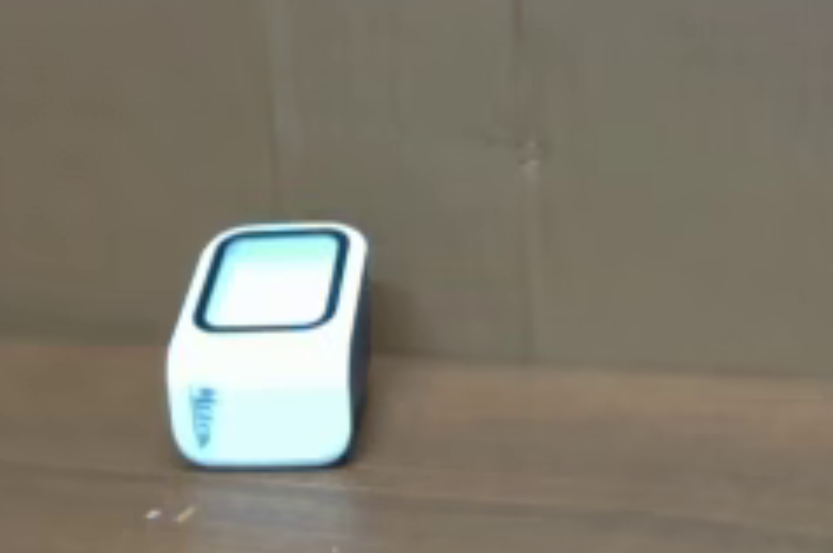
Prompt: How wide must the gripper open to fit around the white barcode scanner?
Response: 9.6 cm

Prompt: What's the camera depth reading for the white barcode scanner?
Response: 55.4 cm

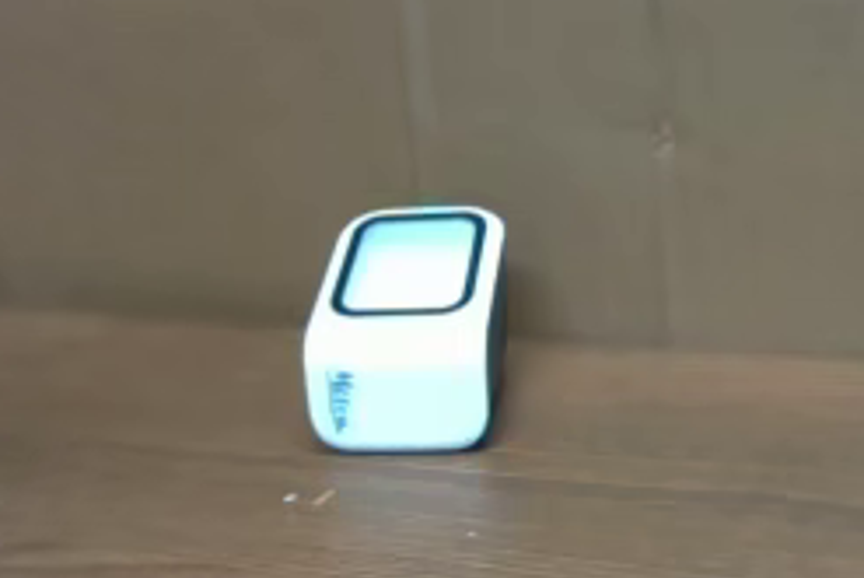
Prompt: What's the camera depth reading for the white barcode scanner?
Response: 55.9 cm

